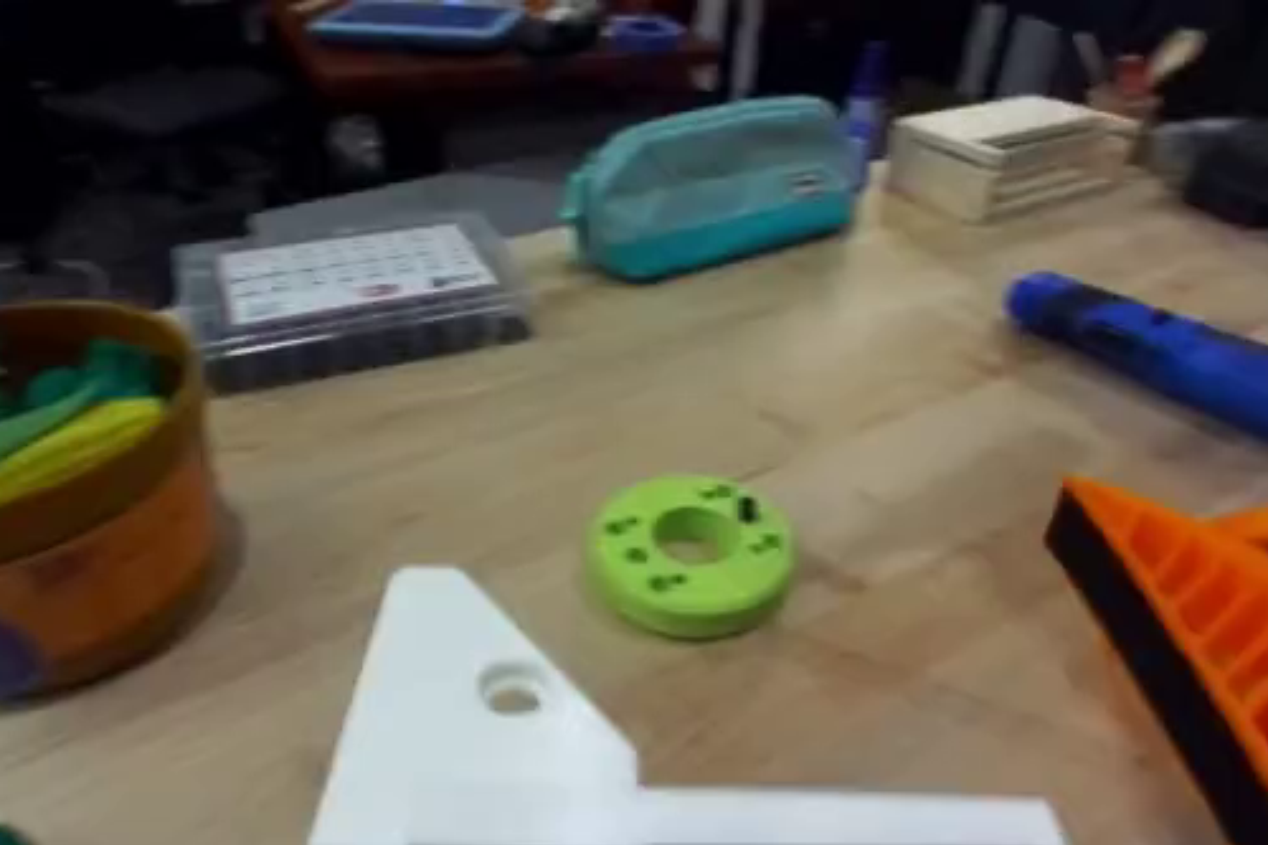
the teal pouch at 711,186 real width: 10.3 centimeters.
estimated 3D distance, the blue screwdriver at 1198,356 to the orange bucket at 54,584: 56.6 centimeters.
